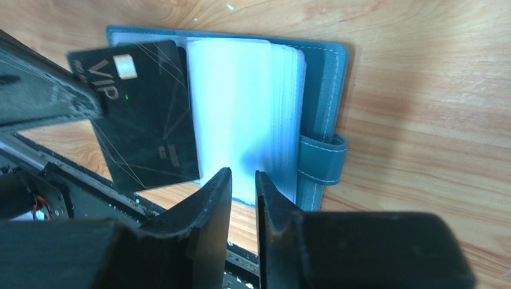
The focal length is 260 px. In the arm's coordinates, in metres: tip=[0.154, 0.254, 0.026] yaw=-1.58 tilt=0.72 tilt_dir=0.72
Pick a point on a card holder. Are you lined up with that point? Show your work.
Card holder: at (323, 144)
Where the gripper would land if it went straight down: (243, 173)
Error right in the image: about 0.045 m
Error up in the image: about 0.027 m
Image right, in the arm's axes = (cos(yaw), sin(yaw)) = (cos(-1.58), sin(-1.58)) = (-0.009, -1.000)
Image up, in the arm's axes = (-sin(yaw), cos(yaw)) = (1.000, -0.009)
Move = error right * image right + error up * image up = 0.045 * (-0.009, -1.000) + 0.027 * (1.000, -0.009) = (0.027, -0.045) m
Goal = tip + move = (0.154, 0.254) + (0.027, -0.045) = (0.181, 0.209) m
Length of the move = sqrt(0.027^2 + (-0.045)^2) = 0.052 m
Lined up (within 0.02 m)? 0.052 >= 0.02, so no
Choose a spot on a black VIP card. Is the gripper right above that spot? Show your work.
Black VIP card: at (134, 72)
Where the gripper would land if it went straight down: (243, 173)
Error right in the image: about -0.052 m
Error up in the image: about 0.058 m
Image right, in the arm's axes = (cos(yaw), sin(yaw)) = (cos(-1.58), sin(-1.58)) = (-0.009, -1.000)
Image up, in the arm's axes = (-sin(yaw), cos(yaw)) = (1.000, -0.009)
Move = error right * image right + error up * image up = -0.052 * (-0.009, -1.000) + 0.058 * (1.000, -0.009) = (0.058, 0.051) m
Goal = tip + move = (0.154, 0.254) + (0.058, 0.051) = (0.212, 0.305) m
Length of the move = sqrt(0.058^2 + 0.051^2) = 0.077 m
Lined up (within 0.02 m)? 0.077 >= 0.02, so no
